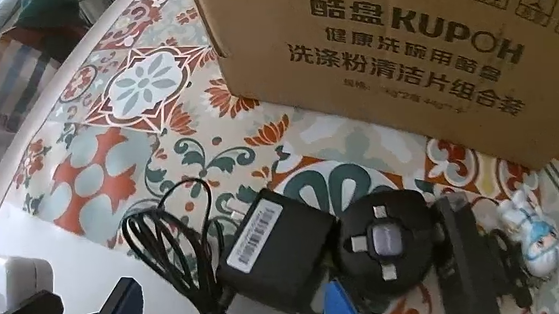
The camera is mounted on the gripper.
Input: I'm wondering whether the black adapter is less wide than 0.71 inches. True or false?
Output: false
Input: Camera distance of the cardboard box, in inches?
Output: Depth: 4.8 inches.
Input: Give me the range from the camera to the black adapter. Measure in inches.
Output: It's about 5.8 inches away.
